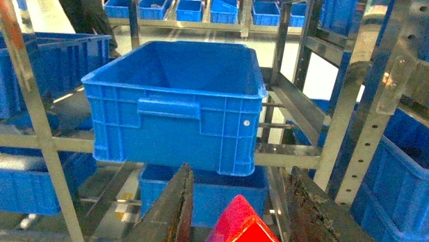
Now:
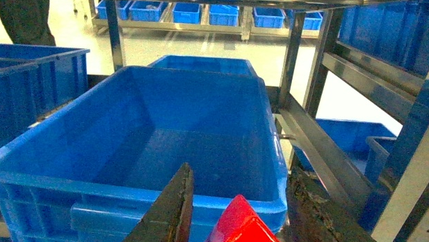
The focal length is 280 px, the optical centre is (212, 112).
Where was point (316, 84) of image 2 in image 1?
[301, 64]
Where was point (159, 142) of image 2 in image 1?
hidden
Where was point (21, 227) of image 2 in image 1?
[104, 118]
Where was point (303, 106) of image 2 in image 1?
[291, 83]
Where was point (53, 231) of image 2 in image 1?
[122, 122]
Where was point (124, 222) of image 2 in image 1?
[169, 106]
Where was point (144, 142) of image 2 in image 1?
hidden
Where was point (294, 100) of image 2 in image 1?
[283, 76]
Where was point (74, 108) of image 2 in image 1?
[122, 60]
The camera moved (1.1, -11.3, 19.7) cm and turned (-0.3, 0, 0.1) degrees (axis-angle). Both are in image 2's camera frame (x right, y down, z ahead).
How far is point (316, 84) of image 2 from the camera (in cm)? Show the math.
In image 1: (301, 64)
Lens distortion: small
Without the rotation = (301, 64) rotated by (0.3, 0, -0.1) degrees = (301, 62)
Parallax in y = 62 − 84 = -22 px
Pixels from centre = 62 − 112 = -50 px
Depth = (focal length × move down − pixels from centre × move ahead) / parallax = (280 × (-11.3) − (-50) × 19.7) / (-22) = (-3164 − (-985)) / (-22) = -2179 / (-22) = 99.0 cm
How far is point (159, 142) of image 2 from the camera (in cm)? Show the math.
In image 1: hidden, so can't triangulate
Estimated depth ≈ 65.9 cm
